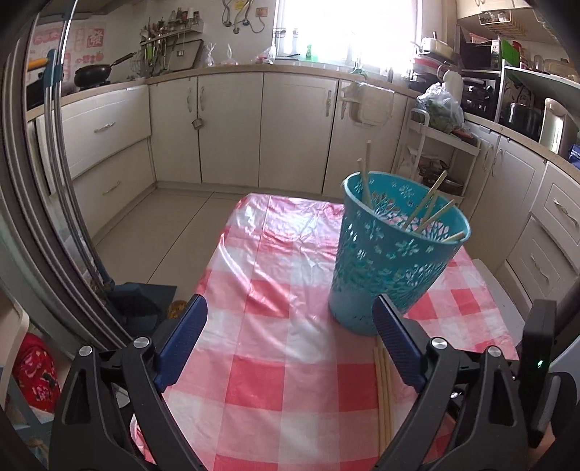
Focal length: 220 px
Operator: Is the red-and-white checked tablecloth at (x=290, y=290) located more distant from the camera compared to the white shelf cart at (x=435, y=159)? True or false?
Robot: false
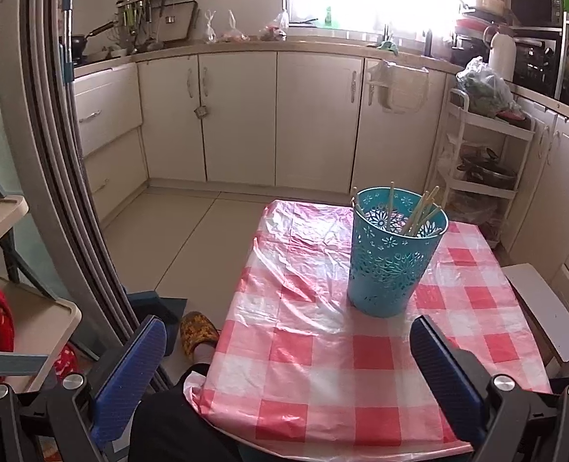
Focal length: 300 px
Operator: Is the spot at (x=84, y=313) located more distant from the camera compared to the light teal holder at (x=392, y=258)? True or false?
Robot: true
